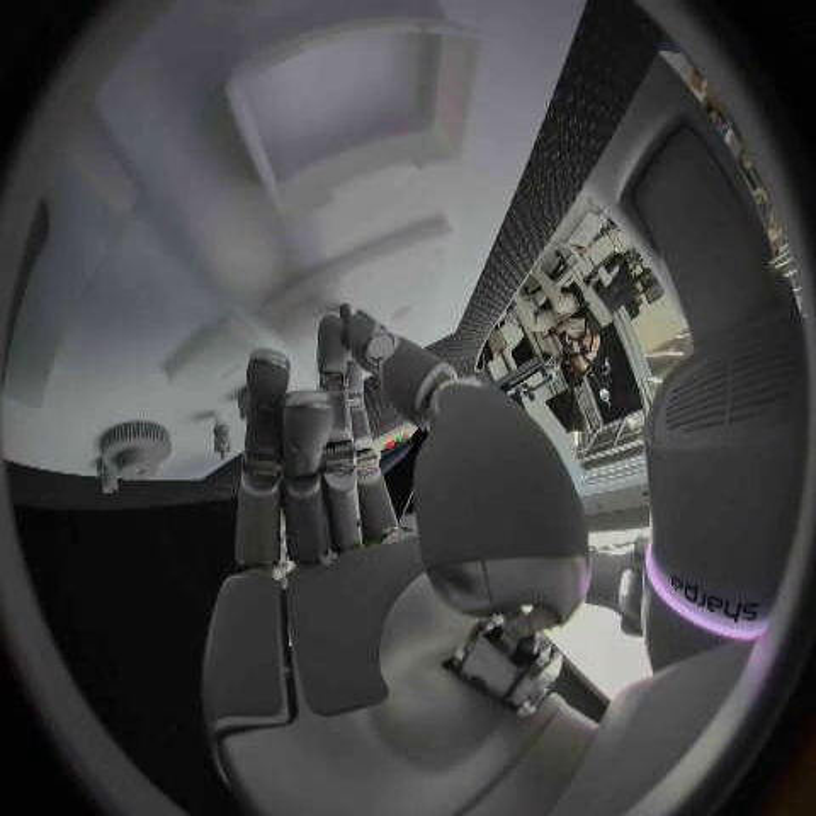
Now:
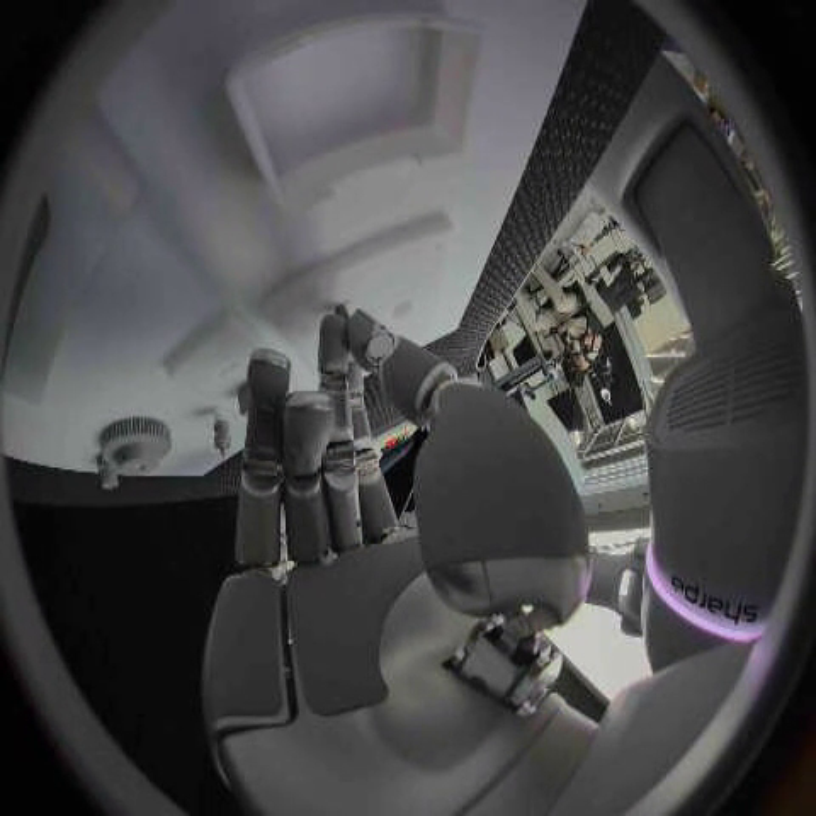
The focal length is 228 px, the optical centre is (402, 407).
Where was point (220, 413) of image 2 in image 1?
[220, 417]
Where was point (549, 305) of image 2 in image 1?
[548, 305]
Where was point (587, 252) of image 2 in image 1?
[585, 253]
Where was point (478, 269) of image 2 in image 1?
[477, 271]
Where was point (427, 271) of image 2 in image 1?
[426, 274]
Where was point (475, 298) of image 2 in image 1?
[474, 300]
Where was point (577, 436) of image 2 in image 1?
[576, 436]
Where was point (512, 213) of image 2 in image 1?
[511, 215]
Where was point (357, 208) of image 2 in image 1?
[357, 212]
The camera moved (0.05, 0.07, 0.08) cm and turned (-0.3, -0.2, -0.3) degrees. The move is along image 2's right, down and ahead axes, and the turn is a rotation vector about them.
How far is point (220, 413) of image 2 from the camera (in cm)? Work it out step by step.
In image 1: (220, 417)
Lens distortion: too large to triangulate
Depth ≈ 16.2 cm
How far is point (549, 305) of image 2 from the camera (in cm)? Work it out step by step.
In image 1: (548, 305)
Lens distortion: too large to triangulate
Depth ≈ 197.1 cm
